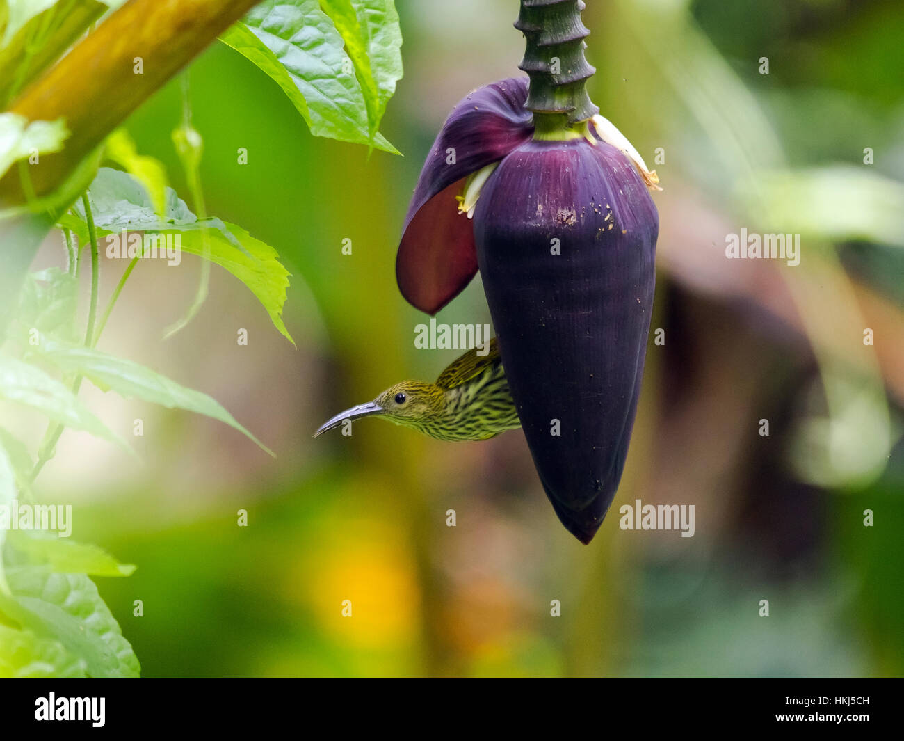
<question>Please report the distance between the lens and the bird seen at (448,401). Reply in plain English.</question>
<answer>The bird seen at (448,401) lies at roughly 83.0cm from the camera.</answer>
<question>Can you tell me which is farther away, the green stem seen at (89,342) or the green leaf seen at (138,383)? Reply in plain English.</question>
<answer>Out of the green stem seen at (89,342) and the green leaf seen at (138,383), the one further from the camera is the green stem.</answer>
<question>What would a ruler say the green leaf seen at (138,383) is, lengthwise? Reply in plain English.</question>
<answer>The estimate for the length of the green leaf seen at (138,383) is 10.3cm.</answer>
